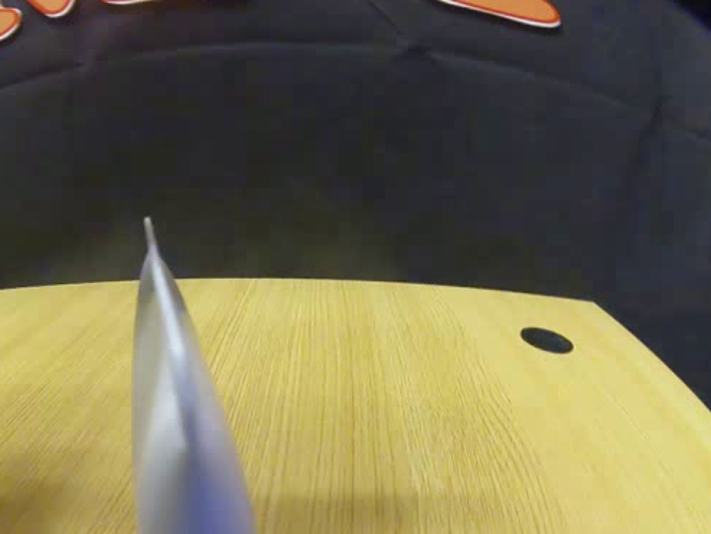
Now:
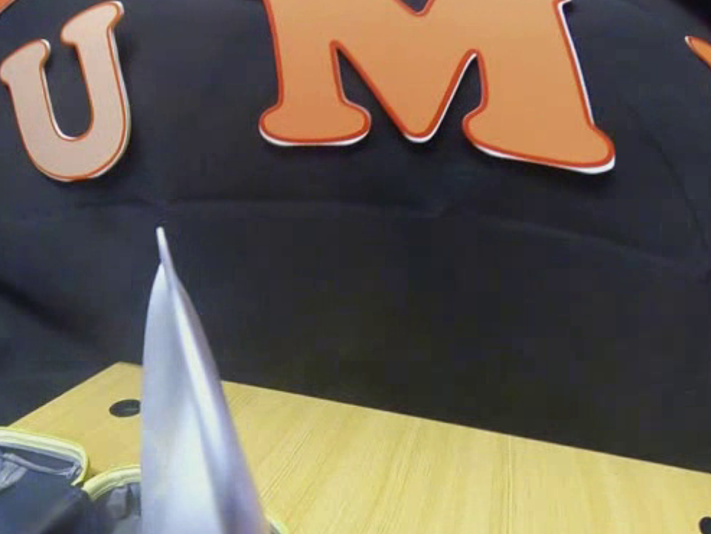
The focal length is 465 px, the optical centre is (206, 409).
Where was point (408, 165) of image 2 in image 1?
[57, 37]
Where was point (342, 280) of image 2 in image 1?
[22, 157]
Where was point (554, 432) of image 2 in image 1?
[292, 263]
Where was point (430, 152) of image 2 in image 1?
[73, 21]
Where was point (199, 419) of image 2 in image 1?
moved
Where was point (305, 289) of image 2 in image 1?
out of view
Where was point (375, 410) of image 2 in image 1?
[96, 282]
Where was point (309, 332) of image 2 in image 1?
[11, 217]
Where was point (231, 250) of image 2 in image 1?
out of view
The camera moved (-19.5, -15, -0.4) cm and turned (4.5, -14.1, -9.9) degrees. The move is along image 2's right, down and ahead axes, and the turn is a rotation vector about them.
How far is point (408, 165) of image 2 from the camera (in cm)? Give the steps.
Same point in image 1: (57, 37)
Lens distortion: too large to triangulate
Depth by eye ≈ 36.1 cm
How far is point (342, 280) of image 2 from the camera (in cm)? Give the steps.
Same point in image 1: (22, 157)
Lens distortion: too large to triangulate
Depth by eye ≈ 49.1 cm
